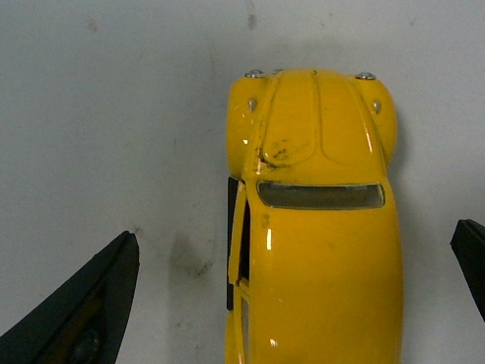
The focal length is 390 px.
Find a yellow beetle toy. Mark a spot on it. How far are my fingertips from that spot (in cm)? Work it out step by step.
Where the fingertips would meet: at (278, 235), depth ~ 10.0 cm
Yellow beetle toy: at (318, 242), depth ~ 8.6 cm
Ahead = object depth - fingertip depth = 8.6 - 10.0 = -1.4 cm
Right of the fingertips ~ 0.8 cm
Down from the fingertips ~ -0.2 cm
Straight-line distance = sqrt(ahead**2 + right**2 + down**2) = sqrt((-1.4)**2 + 0.8**2 + (-0.2)**2) = 1.6 cm
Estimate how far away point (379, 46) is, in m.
0.143
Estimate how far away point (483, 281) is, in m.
0.088
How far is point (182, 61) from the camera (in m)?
0.138
